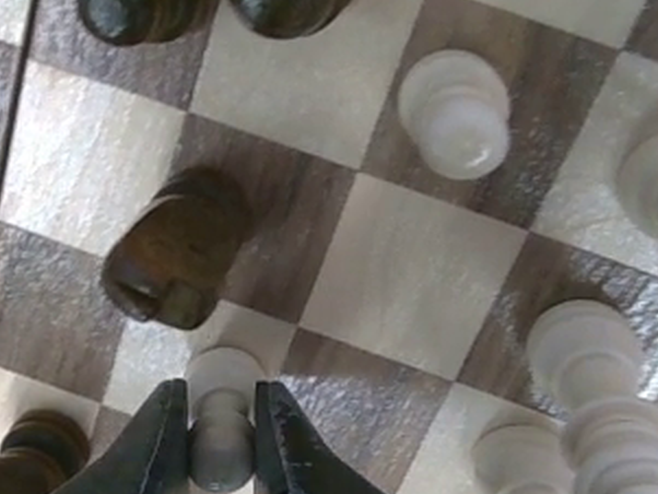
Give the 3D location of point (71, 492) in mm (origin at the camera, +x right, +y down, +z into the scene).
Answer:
(-29, 27, 91)

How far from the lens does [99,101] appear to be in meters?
0.142

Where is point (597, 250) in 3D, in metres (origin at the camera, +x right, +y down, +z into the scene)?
(0.043, 0.001, 0.146)

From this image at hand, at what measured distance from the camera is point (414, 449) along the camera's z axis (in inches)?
6.37

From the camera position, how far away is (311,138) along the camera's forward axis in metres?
0.142

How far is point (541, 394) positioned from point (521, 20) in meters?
0.064

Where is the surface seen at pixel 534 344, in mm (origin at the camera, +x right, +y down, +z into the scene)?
(34, 16, 147)

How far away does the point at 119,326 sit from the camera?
0.515ft

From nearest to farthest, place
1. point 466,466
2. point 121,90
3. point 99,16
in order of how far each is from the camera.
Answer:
point 99,16 < point 121,90 < point 466,466

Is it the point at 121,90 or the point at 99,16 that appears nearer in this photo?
the point at 99,16

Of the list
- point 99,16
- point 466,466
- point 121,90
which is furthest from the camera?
point 466,466

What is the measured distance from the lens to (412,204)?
5.70 inches

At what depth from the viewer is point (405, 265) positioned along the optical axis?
0.487 feet

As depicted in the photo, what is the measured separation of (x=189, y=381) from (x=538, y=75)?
0.251 ft

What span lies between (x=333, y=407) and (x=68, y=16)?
8.3 cm

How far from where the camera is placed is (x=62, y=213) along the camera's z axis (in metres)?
0.149

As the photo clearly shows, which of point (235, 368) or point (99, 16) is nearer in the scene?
point (99, 16)

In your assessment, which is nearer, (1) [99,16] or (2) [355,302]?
(1) [99,16]

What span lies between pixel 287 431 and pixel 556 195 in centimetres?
6.0

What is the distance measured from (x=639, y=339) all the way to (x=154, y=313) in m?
0.080

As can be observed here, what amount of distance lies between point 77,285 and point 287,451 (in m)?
0.065

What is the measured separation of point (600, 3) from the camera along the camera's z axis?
132 millimetres

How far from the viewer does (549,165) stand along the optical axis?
0.462 feet
